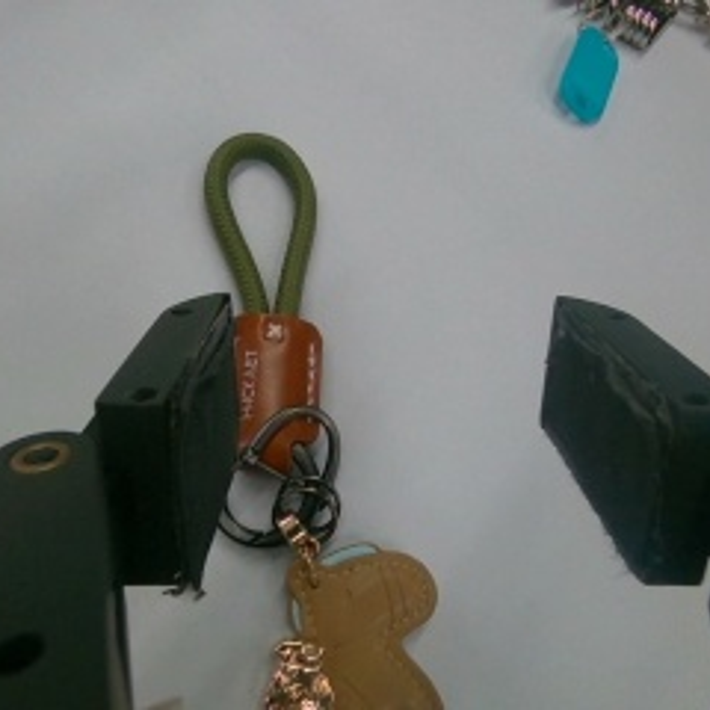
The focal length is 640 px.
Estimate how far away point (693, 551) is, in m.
0.082
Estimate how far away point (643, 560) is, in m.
0.084
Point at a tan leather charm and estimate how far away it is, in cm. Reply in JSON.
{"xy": [368, 599], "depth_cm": 14.8}
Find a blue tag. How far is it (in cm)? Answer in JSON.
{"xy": [590, 75], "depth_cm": 24.1}
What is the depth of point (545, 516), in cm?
17.8
